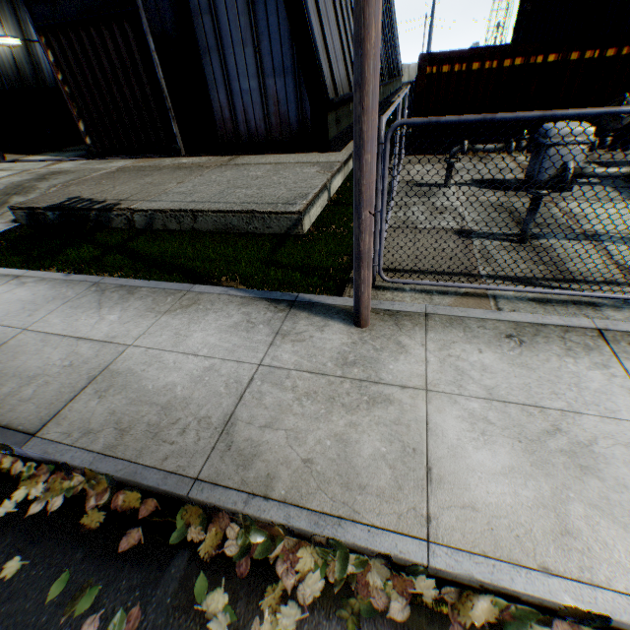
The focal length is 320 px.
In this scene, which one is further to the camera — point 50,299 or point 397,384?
point 50,299

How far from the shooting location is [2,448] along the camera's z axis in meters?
3.10

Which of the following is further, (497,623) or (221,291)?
(221,291)

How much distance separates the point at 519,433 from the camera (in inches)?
108

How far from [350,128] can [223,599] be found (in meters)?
15.8

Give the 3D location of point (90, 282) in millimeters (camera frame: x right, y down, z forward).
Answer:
(-4033, -591, 5648)

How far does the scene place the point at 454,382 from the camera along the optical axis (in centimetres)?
324

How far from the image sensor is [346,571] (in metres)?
2.21

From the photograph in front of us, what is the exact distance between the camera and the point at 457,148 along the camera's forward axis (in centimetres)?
791

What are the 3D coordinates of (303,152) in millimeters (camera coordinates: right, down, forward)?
(-407, -5855, 11320)

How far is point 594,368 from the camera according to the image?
10.7 ft

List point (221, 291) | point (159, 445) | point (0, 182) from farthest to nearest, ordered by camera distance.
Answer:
point (0, 182)
point (221, 291)
point (159, 445)

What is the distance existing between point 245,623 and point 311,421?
1435mm

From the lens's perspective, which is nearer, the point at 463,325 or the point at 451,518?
the point at 451,518

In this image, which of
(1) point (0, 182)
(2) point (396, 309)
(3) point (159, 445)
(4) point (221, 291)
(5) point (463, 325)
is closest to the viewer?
(3) point (159, 445)

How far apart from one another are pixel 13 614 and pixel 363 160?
14.3 ft

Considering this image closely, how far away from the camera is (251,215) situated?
6.71 meters

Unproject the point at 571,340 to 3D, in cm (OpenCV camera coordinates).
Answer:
(293, 29, 360)

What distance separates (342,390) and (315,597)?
1.63 meters

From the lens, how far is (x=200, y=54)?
1051 cm

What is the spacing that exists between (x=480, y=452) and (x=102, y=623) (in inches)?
118

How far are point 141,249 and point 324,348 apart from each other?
508cm

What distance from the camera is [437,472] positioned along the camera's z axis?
2.54 meters
